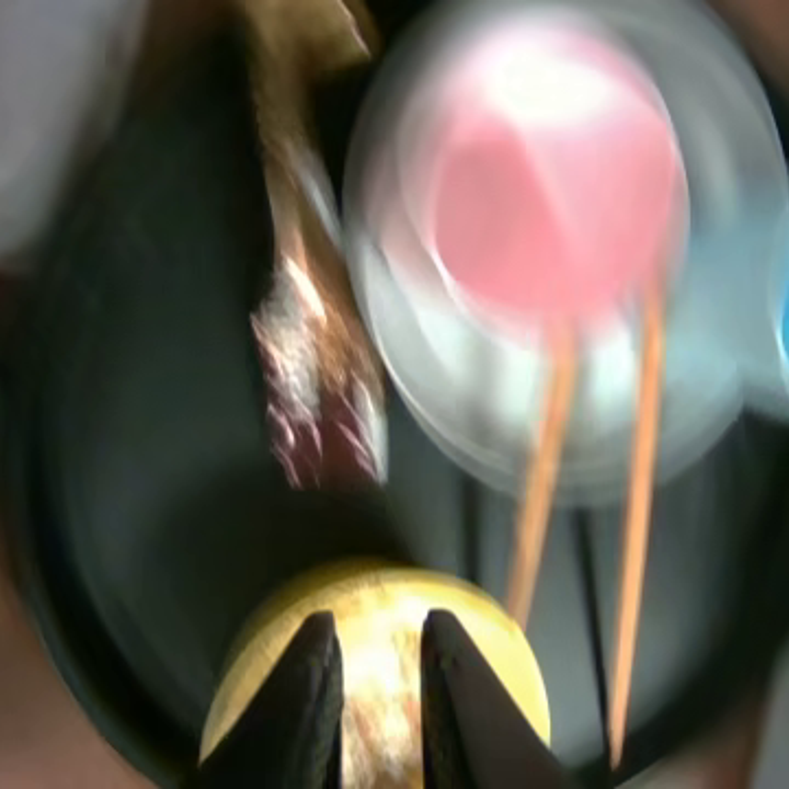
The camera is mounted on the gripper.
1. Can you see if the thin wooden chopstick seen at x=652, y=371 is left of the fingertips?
no
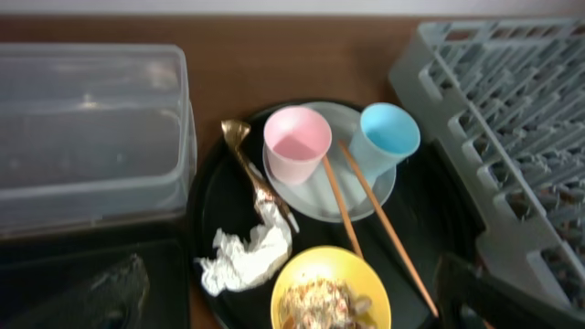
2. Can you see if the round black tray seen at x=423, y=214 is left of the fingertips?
no
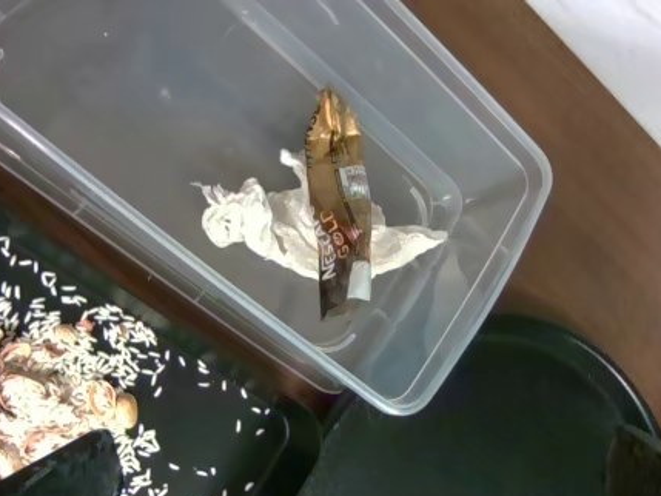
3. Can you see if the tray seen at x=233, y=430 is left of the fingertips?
yes
